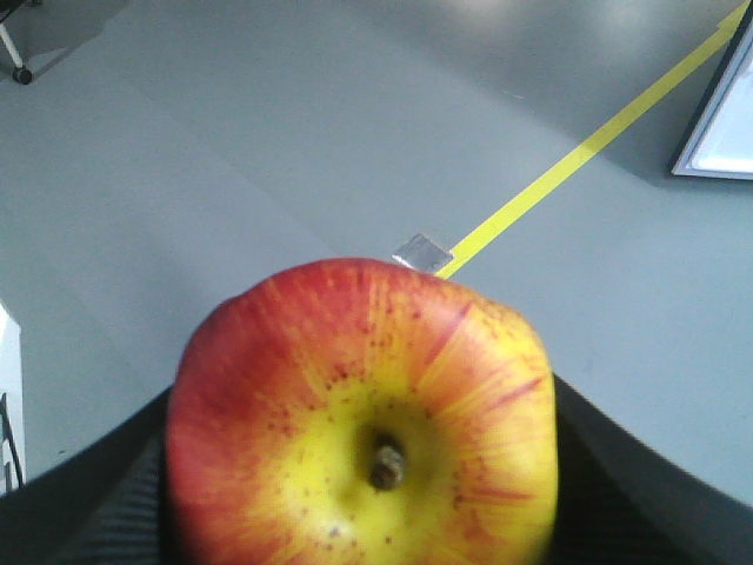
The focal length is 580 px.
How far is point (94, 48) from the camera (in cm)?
209.2
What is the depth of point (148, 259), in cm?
150.3
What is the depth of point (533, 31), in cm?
207.7
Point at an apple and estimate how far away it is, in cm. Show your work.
Location: (358, 400)
Opposite edges: (170, 411), (554, 411)
Size in pixels = 554 - 170 = 384 px
Actual size ~ 6.3 cm
Distance = focal length * actual size / size in pixels = 580 * 6.3 / 384 = 9.5 cm
